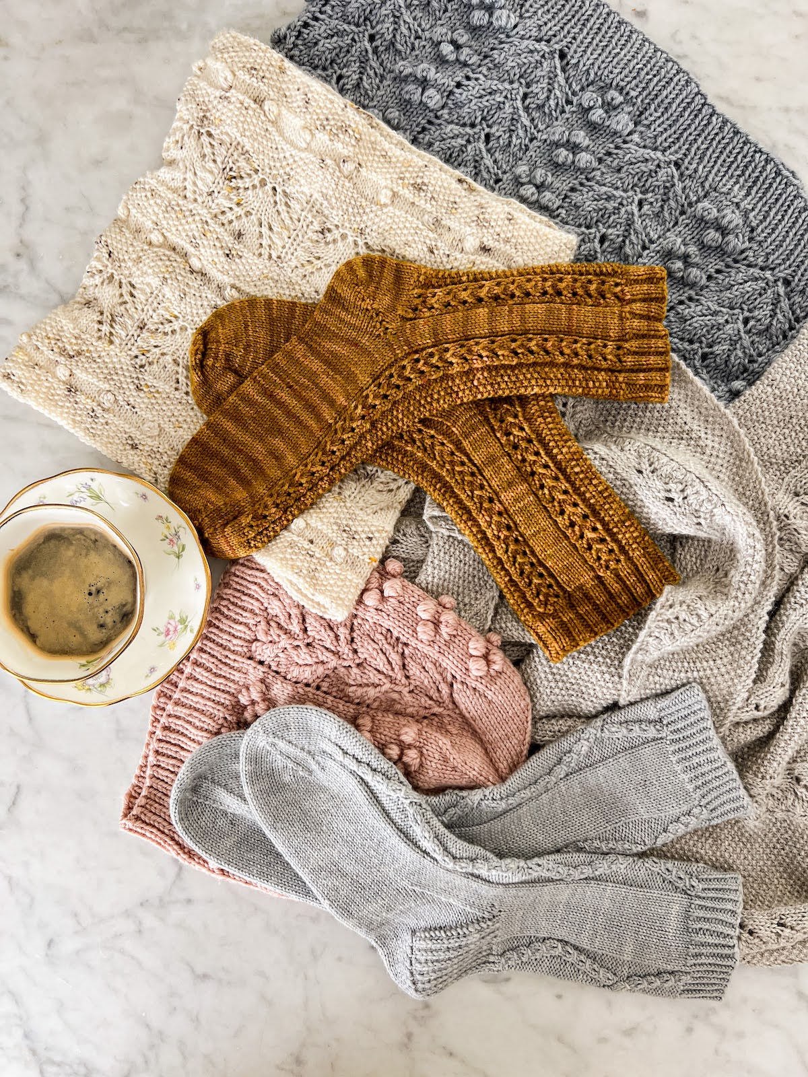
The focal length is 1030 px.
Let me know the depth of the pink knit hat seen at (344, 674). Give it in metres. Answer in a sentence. The pink knit hat seen at (344, 674) has a depth from the camera of 0.681 metres.
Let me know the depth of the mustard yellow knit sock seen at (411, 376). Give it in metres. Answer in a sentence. The mustard yellow knit sock seen at (411, 376) has a depth from the camera of 0.667 metres.
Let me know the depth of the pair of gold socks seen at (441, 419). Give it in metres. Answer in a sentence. The pair of gold socks seen at (441, 419) has a depth from the camera of 0.677 metres.
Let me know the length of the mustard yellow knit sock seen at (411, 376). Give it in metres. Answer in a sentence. In the real world, the longest dimension of the mustard yellow knit sock seen at (411, 376) is about 0.346 metres.
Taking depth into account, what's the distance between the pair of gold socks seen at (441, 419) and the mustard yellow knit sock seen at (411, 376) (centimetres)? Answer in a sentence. The mustard yellow knit sock seen at (411, 376) lies at a distance from the pair of gold socks seen at (441, 419) of about 3.5 centimetres.
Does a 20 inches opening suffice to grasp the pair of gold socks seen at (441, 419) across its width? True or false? True
